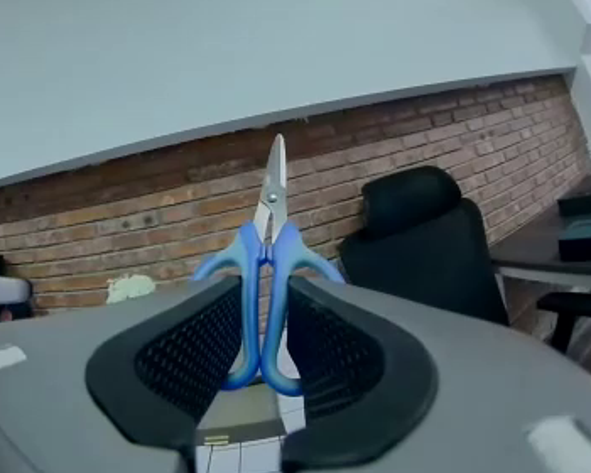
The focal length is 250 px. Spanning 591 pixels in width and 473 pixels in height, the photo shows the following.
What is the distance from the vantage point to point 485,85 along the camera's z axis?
97.4cm

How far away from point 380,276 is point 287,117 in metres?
0.567

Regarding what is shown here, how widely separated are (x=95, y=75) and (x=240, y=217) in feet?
2.310

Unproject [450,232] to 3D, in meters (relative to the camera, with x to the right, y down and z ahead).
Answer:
(0.505, 0.009, 0.808)

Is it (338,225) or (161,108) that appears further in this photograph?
(338,225)

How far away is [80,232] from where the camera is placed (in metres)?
0.738

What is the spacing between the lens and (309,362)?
4.00 inches

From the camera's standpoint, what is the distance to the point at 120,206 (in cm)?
75.7

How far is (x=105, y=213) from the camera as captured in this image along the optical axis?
74.9cm

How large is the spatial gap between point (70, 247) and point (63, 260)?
0.061 m

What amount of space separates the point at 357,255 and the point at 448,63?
82.3 cm

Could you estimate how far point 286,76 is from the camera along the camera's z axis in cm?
68.5

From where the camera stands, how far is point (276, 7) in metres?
0.663

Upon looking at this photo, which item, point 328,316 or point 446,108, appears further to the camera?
point 446,108

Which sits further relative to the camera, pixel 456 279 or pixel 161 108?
pixel 456 279

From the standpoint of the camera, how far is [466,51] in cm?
80.4

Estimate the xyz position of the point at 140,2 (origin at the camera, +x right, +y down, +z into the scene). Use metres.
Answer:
(-0.572, -0.831, 0.569)
